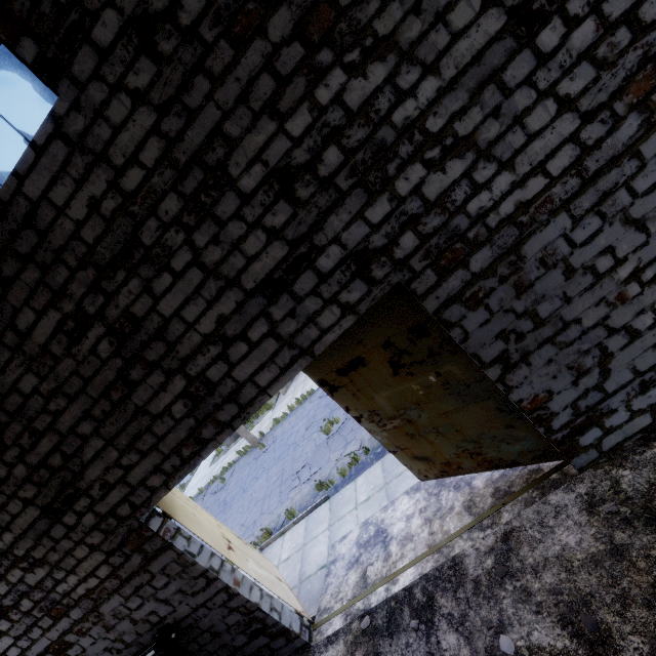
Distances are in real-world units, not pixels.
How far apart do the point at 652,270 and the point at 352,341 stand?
3.83 m

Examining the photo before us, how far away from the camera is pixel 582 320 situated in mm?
4070

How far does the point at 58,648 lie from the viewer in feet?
20.5

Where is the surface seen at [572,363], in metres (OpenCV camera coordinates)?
(3.16, 0.46, 4.23)

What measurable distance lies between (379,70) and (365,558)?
8123 mm

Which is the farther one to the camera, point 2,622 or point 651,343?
point 2,622

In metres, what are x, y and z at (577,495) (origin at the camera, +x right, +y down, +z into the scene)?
(3.46, 2.32, 4.55)

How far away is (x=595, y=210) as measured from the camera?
12.2ft

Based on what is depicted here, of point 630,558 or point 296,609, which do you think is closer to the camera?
point 630,558

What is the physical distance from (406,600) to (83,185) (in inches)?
294

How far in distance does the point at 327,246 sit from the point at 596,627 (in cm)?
504

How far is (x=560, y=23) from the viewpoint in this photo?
324 centimetres

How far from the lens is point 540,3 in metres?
3.20

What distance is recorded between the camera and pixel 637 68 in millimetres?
3316

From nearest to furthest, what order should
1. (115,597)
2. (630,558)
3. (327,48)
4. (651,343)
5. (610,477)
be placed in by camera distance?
(327,48), (630,558), (651,343), (610,477), (115,597)

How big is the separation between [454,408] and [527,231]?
2841 millimetres

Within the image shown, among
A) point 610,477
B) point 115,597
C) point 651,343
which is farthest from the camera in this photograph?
point 115,597

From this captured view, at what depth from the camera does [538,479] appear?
509cm

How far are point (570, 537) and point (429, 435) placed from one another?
2.24 metres

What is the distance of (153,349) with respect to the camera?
14.5ft

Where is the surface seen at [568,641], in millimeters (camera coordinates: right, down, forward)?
(2598, 3384, 3545)

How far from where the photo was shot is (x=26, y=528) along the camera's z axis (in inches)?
213

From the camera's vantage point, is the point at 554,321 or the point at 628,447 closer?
the point at 554,321
